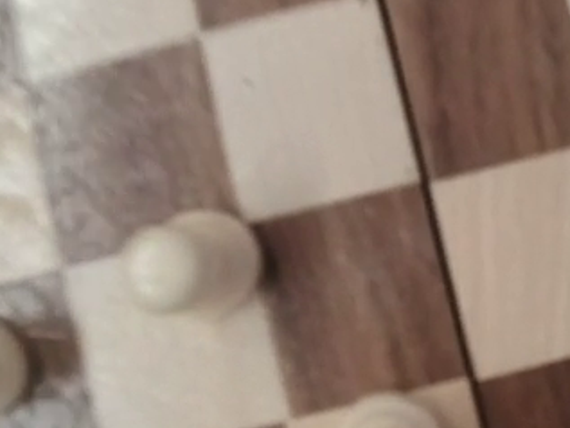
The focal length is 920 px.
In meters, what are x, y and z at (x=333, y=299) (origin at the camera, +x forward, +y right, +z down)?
(0.139, 0.007, 0.013)

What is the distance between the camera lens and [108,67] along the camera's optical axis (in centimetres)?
14.5

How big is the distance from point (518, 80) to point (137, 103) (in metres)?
0.06

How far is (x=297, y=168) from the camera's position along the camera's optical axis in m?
0.14

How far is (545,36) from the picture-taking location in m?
0.14

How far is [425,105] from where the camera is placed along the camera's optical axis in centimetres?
13.8

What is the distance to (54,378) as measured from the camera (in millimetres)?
145

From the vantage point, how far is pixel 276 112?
0.14m

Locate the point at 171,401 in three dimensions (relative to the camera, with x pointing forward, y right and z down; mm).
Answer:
(142, -18, 29)

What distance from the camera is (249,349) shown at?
5.54 inches

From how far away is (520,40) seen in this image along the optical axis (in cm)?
13.6

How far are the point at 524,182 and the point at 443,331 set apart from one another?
0.084 ft

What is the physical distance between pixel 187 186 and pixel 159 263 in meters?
0.03

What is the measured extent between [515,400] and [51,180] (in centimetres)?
8.0

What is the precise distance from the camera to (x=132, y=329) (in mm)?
143

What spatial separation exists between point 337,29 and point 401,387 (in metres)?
0.06

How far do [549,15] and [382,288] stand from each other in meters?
0.05

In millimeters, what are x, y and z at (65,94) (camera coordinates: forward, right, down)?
(146, -35, -19)
